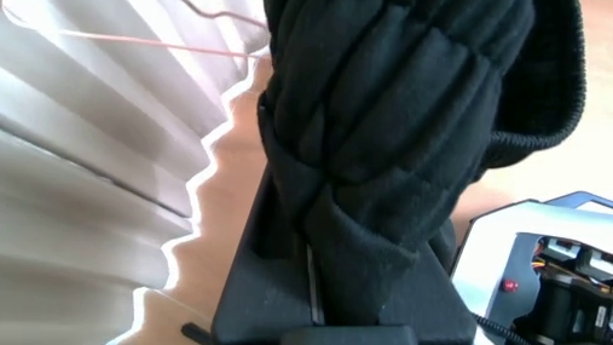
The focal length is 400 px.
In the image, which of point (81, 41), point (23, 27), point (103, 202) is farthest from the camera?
point (103, 202)

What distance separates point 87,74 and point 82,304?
68.6cm

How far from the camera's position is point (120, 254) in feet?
3.942

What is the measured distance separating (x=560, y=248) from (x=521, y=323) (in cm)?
23.8

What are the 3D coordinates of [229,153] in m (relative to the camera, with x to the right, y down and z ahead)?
(-0.310, -0.079, 1.559)

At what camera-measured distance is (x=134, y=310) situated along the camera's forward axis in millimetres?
1407

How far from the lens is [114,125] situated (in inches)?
41.44

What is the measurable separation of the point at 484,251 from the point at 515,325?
179 millimetres

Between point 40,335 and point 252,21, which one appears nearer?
point 40,335

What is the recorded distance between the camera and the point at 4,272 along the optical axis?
2.861 ft

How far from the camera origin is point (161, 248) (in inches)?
56.84

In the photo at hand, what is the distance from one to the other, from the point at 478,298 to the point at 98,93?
106.2 centimetres

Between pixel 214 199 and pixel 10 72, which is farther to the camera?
pixel 214 199

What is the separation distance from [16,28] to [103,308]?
0.884m

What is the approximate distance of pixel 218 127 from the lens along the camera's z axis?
1.554 meters

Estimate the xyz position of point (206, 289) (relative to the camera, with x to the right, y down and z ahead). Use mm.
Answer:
(-355, 412, 1389)

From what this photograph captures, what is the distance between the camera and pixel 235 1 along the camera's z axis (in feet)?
4.592

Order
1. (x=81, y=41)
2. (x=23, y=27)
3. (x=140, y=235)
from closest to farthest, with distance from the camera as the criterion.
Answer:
1. (x=23, y=27)
2. (x=81, y=41)
3. (x=140, y=235)

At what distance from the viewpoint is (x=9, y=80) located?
759 millimetres

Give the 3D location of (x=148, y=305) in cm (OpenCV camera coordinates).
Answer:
(-57.4, 48.0, 141.5)

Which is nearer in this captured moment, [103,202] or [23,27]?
[23,27]

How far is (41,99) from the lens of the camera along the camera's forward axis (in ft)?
2.740

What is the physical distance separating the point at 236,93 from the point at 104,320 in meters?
0.959
